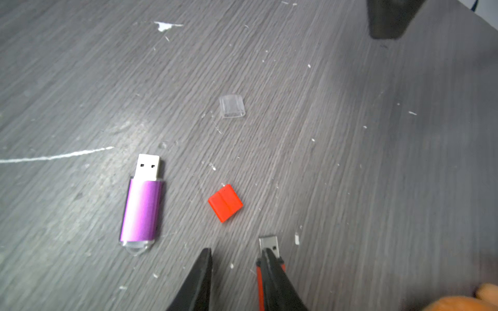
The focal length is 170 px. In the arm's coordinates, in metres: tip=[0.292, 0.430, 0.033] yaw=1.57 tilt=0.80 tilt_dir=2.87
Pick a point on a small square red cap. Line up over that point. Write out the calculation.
Small square red cap: pixel (225, 202)
Where the gripper would land: (234, 250)
Gap right in the picture ~ -0.008 m
Gap up in the picture ~ 0.026 m
Picture right, in the arm's axes = (cos(yaw), sin(yaw)) = (cos(1.57), sin(1.57)) = (0.001, 1.000)
Picture up, in the arm's axes = (-sin(yaw), cos(yaw)) = (-1.000, 0.001)
Move = gap right * picture right + gap up * picture up = -0.008 * (0.001, 1.000) + 0.026 * (-1.000, 0.001) = (-0.026, -0.008) m
Goal = tip + move = (0.292, 0.430) + (-0.026, -0.008) = (0.266, 0.422) m
Length of the move = sqrt((-0.026)**2 + (-0.008)**2) = 0.027 m
Lined up before the move (within 0.02 m)? 0.027 >= 0.02, so no
